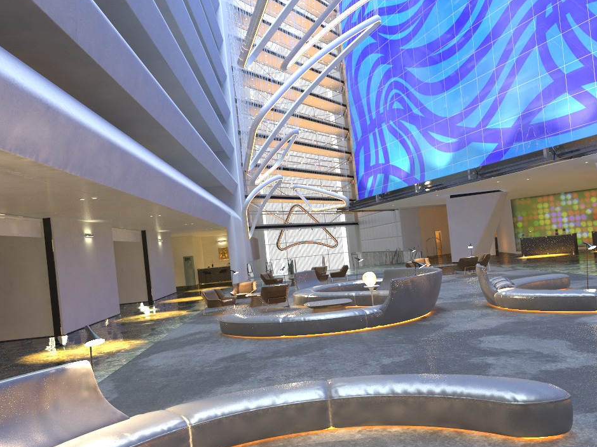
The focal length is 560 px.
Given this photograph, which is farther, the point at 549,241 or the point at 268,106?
the point at 549,241

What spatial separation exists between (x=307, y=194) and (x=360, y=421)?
48.1 m

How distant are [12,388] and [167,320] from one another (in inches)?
519

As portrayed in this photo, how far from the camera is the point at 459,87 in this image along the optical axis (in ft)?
96.9

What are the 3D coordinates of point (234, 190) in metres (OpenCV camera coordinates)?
(-4.42, -2.29, 39.00)

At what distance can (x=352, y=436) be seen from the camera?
17.2 ft

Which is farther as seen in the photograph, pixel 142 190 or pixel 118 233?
pixel 118 233

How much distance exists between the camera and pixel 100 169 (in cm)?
1072

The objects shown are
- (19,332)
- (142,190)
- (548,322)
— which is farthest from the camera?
(19,332)

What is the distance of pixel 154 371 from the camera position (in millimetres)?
9386

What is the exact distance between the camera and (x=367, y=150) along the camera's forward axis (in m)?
40.4

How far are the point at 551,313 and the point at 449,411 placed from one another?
7.26m

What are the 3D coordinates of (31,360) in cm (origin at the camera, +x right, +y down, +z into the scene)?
(-577, 296, 1212)

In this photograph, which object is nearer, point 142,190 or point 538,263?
point 142,190

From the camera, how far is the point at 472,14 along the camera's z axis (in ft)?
92.3

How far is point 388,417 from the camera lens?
529cm

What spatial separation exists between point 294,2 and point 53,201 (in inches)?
481

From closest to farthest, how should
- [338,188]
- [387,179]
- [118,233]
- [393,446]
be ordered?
[393,446] → [118,233] → [387,179] → [338,188]

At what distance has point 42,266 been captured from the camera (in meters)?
16.3

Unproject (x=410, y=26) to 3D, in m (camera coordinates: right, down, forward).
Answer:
(6.62, -11.65, 33.72)

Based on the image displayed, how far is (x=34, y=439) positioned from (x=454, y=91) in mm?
28888

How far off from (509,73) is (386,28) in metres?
12.6

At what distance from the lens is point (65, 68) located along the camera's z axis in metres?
13.9
